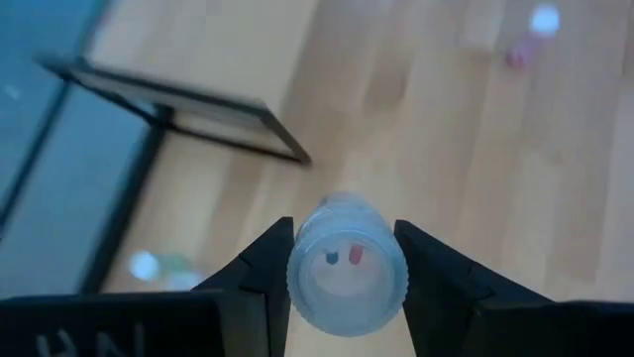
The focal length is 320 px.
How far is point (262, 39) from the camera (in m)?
0.269
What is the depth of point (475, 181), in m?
0.361
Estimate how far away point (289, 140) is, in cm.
28.8
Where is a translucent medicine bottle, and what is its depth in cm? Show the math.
Position in the image: (346, 267)
Endpoints: (302, 226), (393, 317)
Span in pixels = sqrt((393 - 302)^2 + (317 - 226)^2) = 129 px
Actual span ≈ 3.5 cm
Distance = focal length * actual span / span in pixels = 320 * 3.5 / 129 = 8.7 cm
